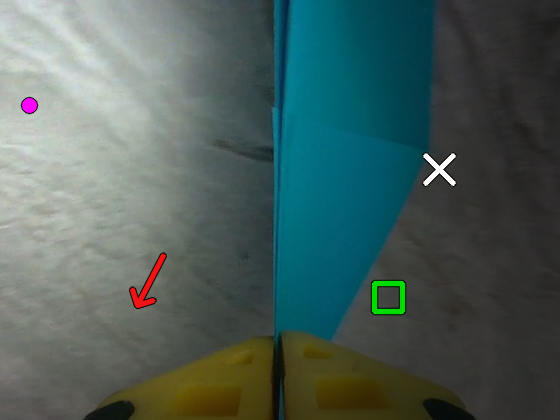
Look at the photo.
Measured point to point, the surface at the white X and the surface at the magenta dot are 13.9 cm apart.
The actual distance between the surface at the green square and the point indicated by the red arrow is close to 8.8 cm.
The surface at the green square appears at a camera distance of 16.0 cm.
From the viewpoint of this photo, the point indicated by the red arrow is 12.6 cm away.
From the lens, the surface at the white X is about 16.5 cm away.
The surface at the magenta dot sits 11.1 cm from the camera.
